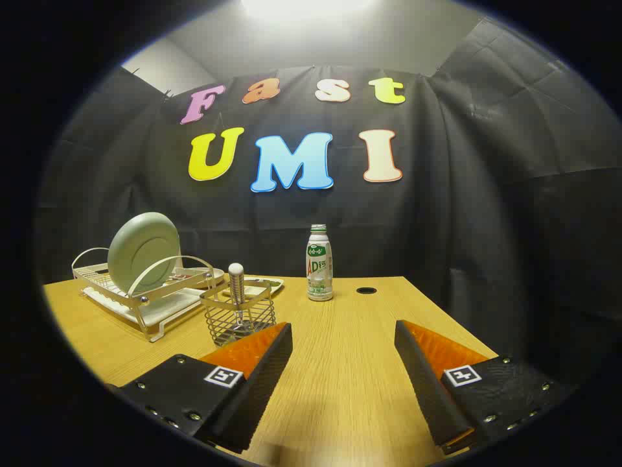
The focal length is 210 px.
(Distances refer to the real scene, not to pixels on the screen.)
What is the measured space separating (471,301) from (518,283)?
0.205 meters

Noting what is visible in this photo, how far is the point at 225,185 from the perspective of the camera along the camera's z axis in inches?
34.55

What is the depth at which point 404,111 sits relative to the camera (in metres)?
0.808

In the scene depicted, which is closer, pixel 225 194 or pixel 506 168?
pixel 506 168

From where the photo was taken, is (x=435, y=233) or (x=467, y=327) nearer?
(x=467, y=327)

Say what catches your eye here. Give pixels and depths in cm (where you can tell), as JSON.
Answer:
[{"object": "wire dish rack", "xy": [120, 296]}, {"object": "small white drink bottle", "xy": [319, 263], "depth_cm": 47.1}, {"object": "table", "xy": [342, 375], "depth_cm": 19.0}, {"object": "small wire basket", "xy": [238, 314]}, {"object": "pale green plate", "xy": [143, 251]}, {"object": "spoon", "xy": [236, 285], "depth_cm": 22.6}]

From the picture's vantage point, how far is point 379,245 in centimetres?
78.9

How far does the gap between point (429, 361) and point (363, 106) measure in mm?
1106

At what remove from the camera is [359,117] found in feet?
2.736

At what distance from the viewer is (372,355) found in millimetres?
228

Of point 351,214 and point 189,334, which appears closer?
point 189,334

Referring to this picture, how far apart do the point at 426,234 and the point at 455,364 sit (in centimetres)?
79.8

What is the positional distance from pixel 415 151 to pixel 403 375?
0.921 meters

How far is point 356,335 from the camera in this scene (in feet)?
0.961

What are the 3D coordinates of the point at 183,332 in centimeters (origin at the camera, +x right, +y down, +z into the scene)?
(-23.4, 18.9, 28.3)

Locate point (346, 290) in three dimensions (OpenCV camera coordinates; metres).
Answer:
(0.093, 0.177, 0.554)

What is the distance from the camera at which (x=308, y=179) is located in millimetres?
840

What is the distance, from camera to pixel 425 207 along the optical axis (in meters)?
0.765
